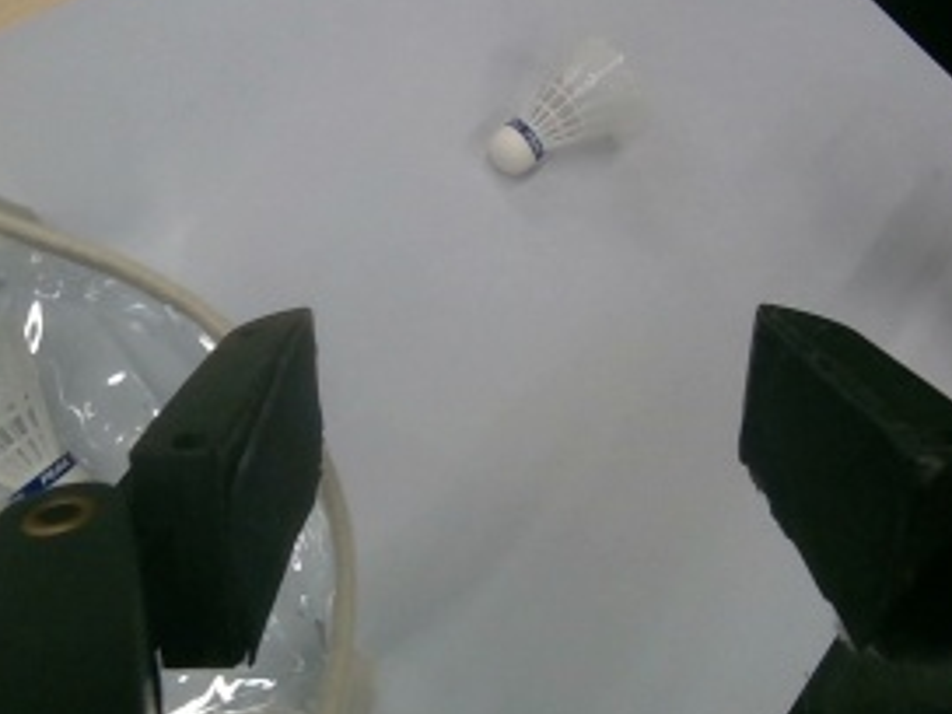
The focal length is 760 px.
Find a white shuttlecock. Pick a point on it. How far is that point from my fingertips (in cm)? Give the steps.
Where the fingertips would meet: at (524, 365), depth ≈ 11.4 cm
White shuttlecock: at (579, 110), depth ≈ 39.5 cm
Forward = object depth − fingertip depth = 39.5 − 11.4 = 28.1 cm
Right of the fingertips ≈ 5.3 cm
Down from the fingertips ≈ -11.4 cm
Total distance = √(forward² + right² + down²) = √(28.1² + 5.3² + (-11.4)²) = 30.8 cm
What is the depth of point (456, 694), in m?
0.328
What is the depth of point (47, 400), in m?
0.318
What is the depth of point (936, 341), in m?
0.464
